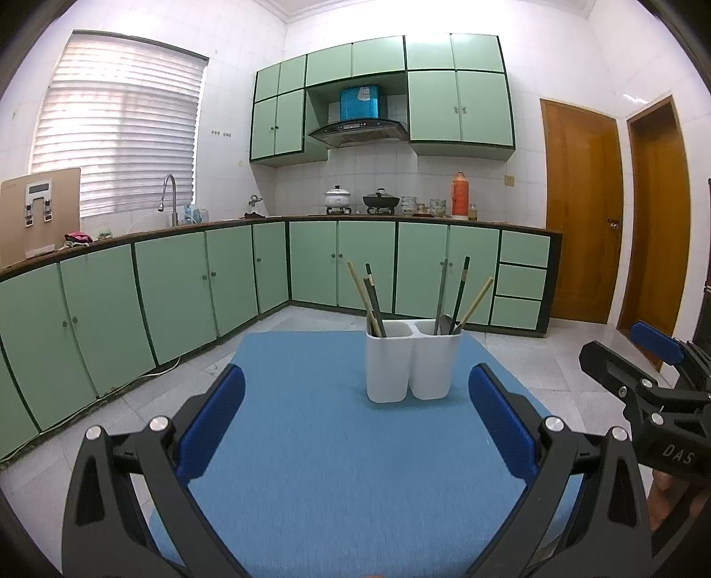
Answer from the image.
- i need the depth for point 370,147
- 2.35m
- For this image, determine the depth of point 380,210.
- 2.23m
- How distant is point 573,337 from point 370,147?
- 2.46m
- Estimate the distance from the camera to point 573,337.
- 1.69m
